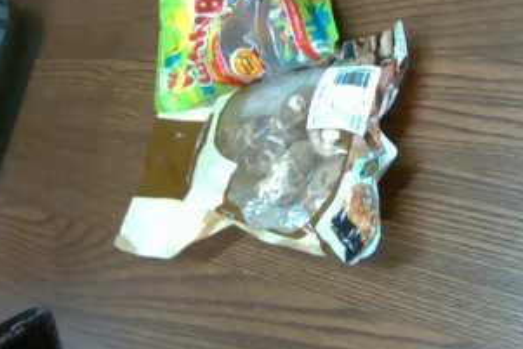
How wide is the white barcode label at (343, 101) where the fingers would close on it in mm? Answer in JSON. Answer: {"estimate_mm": 41}
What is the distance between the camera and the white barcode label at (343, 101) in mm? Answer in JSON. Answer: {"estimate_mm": 351}
